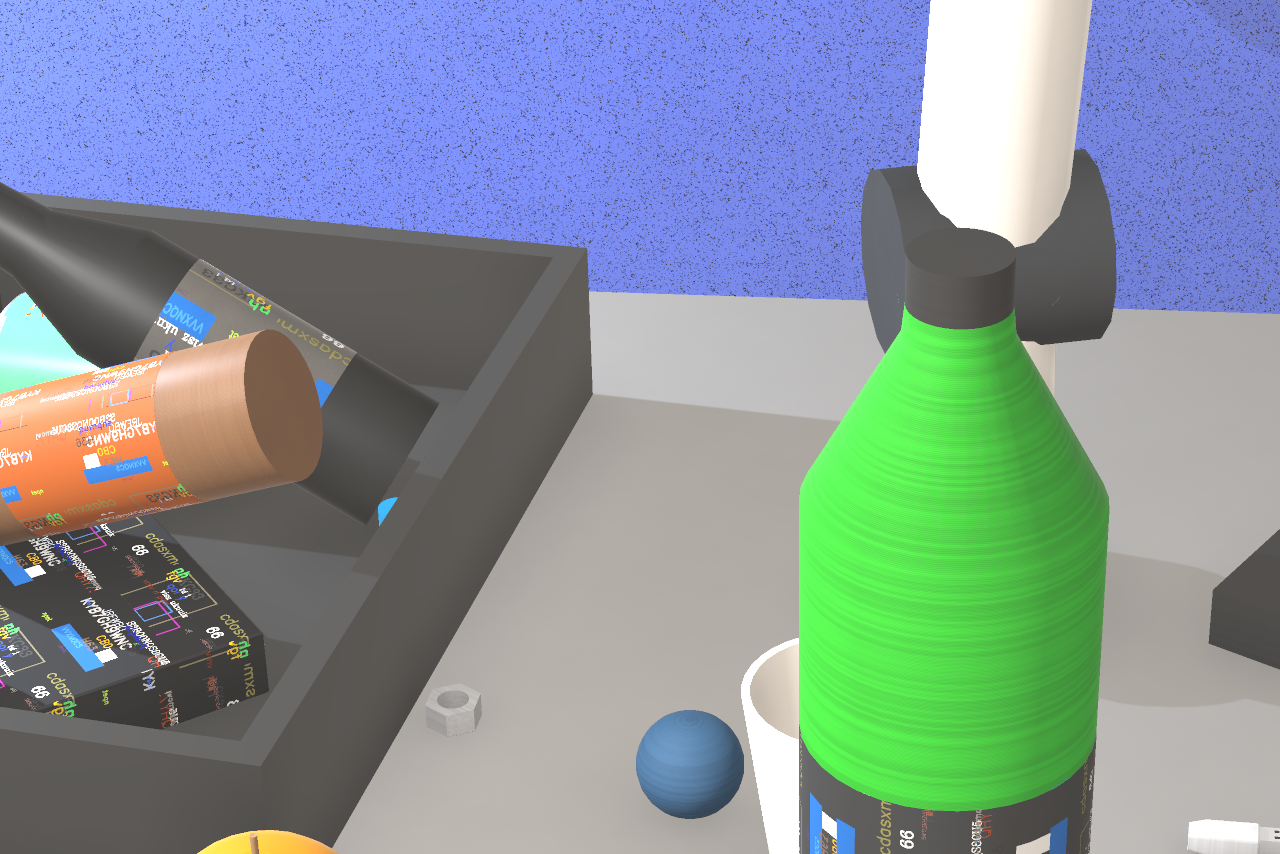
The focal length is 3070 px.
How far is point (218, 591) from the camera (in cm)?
121.2
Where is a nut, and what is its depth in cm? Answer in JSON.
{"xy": [453, 710], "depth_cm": 117.4}
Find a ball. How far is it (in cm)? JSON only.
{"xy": [690, 764], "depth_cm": 110.4}
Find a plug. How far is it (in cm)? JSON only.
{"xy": [1232, 838], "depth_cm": 109.5}
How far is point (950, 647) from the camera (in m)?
0.846
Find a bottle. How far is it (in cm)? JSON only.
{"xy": [951, 588], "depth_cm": 83.7}
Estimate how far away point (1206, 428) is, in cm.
136.6
